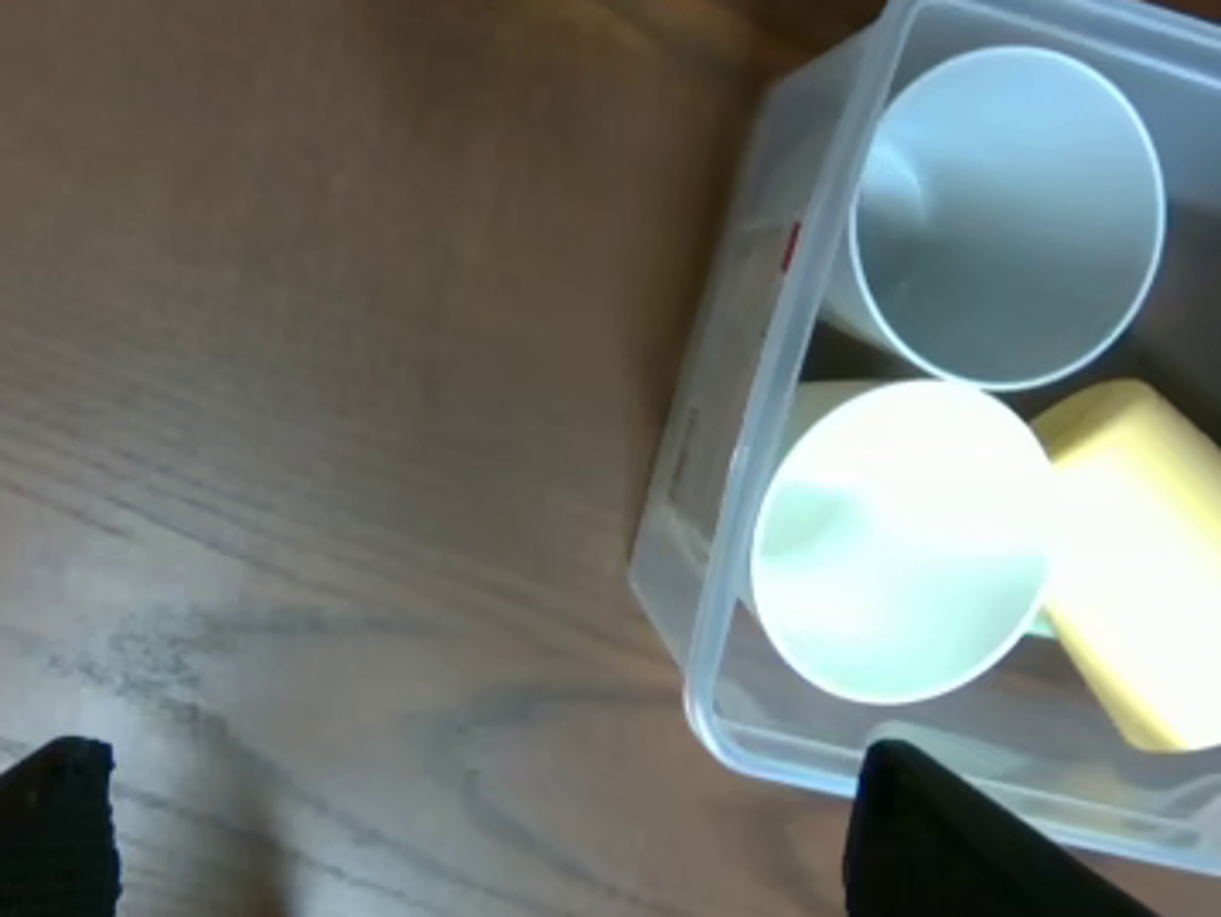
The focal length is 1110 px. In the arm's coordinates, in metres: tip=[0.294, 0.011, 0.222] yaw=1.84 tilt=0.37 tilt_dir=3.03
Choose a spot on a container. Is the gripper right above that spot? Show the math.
Container: at (731, 478)
Going straight down, the gripper lands at: (355, 430)
Error right in the picture ≈ 0.079 m
Error up in the picture ≈ 0.001 m
Picture right, in the arm's axes = (cos(yaw), sin(yaw)) = (cos(1.84), sin(1.84)) = (-0.266, 0.964)
Picture up, in the arm's axes = (-sin(yaw), cos(yaw)) = (-0.964, -0.266)
Move = error right · picture right + error up · picture up = 0.079 · (-0.266, 0.964) + 0.001 · (-0.964, -0.266) = (-0.022, 0.076) m
Target = tip + move = (0.294, 0.011) + (-0.022, 0.076) = (0.272, 0.087) m
Length of the move = √((-0.022)² + 0.076²) = 0.079 m
Lined up (within 0.02 m)? 0.079 ≥ 0.02, so no
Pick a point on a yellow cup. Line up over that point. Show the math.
Yellow cup: at (1192, 574)
Going straight down, the gripper lands at: (355, 430)
Error right in the picture ≈ 0.208 m
Error up in the picture ≈ -0.027 m
Picture right, in the arm's axes = (cos(yaw), sin(yaw)) = (cos(1.84), sin(1.84)) = (-0.266, 0.964)
Picture up, in the arm's axes = (-sin(yaw), cos(yaw)) = (-0.964, -0.266)
Move = error right · picture right + error up · picture up = 0.208 · (-0.266, 0.964) + (-0.027) · (-0.964, -0.266) = (-0.029, 0.208) m
Target = tip + move = (0.294, 0.011) + (-0.029, 0.208) = (0.265, 0.219) m
Length of the move = √((-0.029)² + 0.208²) = 0.210 m
Lined up already (within 0.02 m)? 0.210 ≥ 0.02, so no
